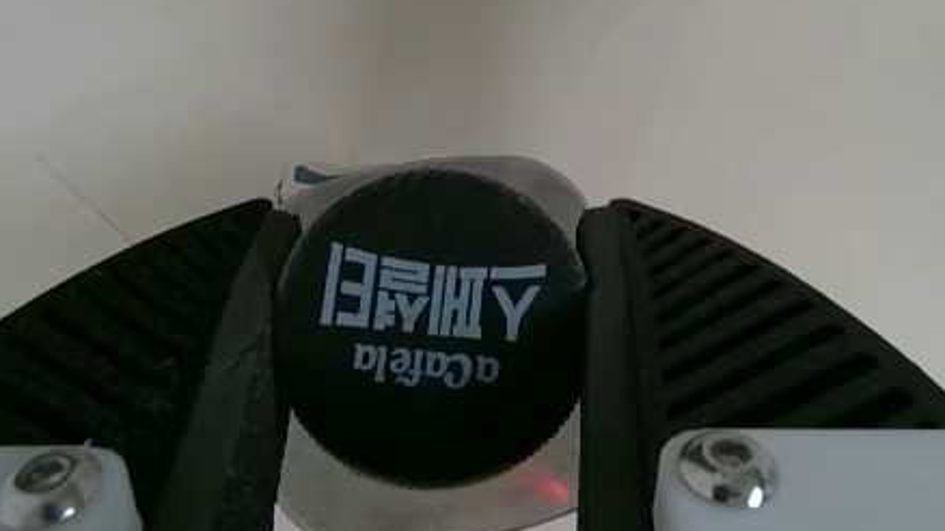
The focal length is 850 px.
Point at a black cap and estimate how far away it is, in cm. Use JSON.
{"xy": [428, 324], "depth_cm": 10.3}
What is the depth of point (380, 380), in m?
0.102
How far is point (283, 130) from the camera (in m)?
0.279
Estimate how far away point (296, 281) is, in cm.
10.3
